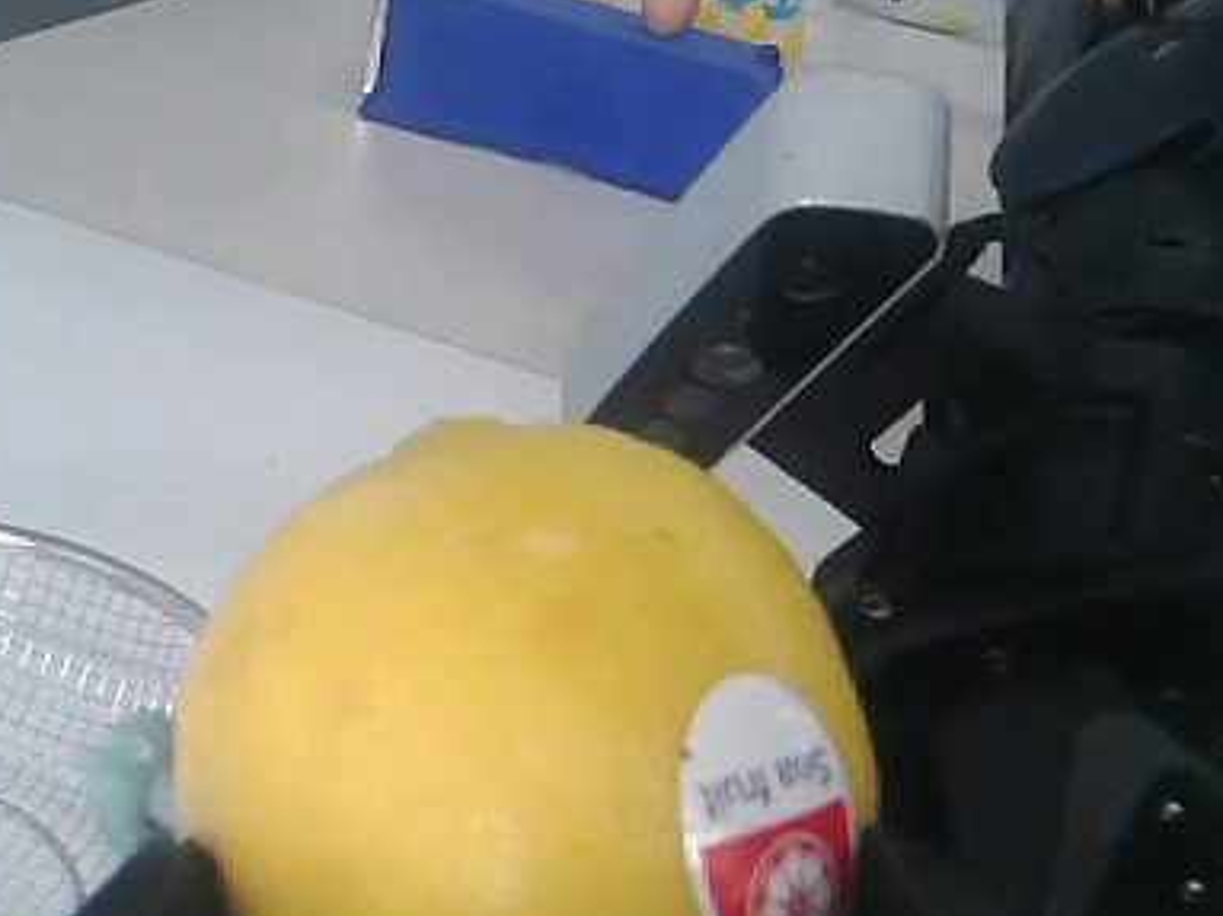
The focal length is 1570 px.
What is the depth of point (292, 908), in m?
0.106
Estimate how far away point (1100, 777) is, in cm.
16.7
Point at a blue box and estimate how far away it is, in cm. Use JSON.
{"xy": [538, 75], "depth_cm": 109.2}
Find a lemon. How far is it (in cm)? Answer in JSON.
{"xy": [525, 761], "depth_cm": 10.2}
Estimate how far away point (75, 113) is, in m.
1.001
